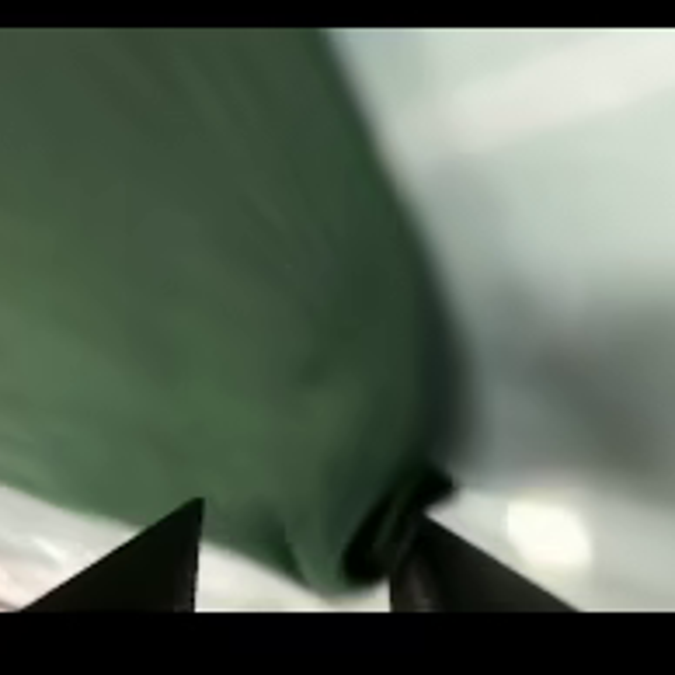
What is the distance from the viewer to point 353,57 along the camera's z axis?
0.378ft

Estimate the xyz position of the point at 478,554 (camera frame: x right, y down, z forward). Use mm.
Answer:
(27, 42, 156)

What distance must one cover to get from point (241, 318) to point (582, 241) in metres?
0.072

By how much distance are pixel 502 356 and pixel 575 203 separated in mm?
34

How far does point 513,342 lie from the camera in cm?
14.1

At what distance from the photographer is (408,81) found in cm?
11.4

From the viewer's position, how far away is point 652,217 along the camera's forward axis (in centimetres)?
11.5

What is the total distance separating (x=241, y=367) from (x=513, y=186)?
79 millimetres

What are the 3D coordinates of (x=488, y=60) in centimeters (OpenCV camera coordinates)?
(2.0, -3.7, 11.0)

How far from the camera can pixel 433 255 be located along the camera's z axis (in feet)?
0.432

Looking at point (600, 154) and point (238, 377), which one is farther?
point (238, 377)

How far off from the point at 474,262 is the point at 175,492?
0.460 feet

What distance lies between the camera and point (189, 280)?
0.539 feet

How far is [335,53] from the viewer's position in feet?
0.381

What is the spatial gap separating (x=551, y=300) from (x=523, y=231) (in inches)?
0.53

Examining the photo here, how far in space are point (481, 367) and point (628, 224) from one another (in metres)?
0.039

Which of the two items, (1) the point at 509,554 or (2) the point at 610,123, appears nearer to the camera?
(2) the point at 610,123

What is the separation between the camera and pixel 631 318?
0.417 feet

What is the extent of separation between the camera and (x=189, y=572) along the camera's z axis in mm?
171

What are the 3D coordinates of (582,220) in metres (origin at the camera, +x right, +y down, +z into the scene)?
(0.036, -0.017, 0.120)

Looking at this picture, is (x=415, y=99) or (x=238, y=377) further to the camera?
(x=238, y=377)
